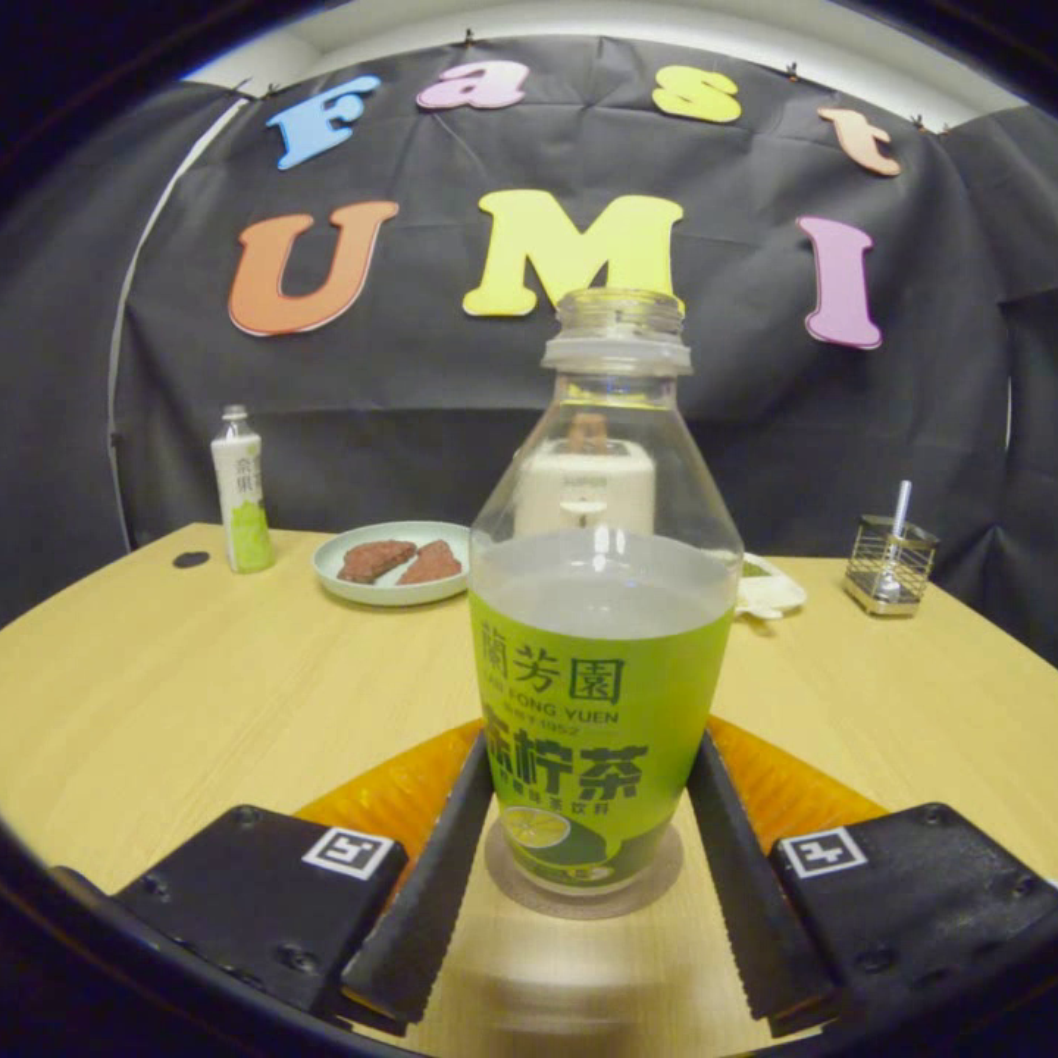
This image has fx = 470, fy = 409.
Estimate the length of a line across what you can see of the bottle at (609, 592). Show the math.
Actual size: about 5.6 cm
Opposite edges: (470, 588), (733, 596)
Apparent size = sqrt((733 - 470)^2 + (596 - 588)^2) = 263 px
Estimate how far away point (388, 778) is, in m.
0.10
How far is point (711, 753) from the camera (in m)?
0.12
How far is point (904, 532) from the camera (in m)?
0.44
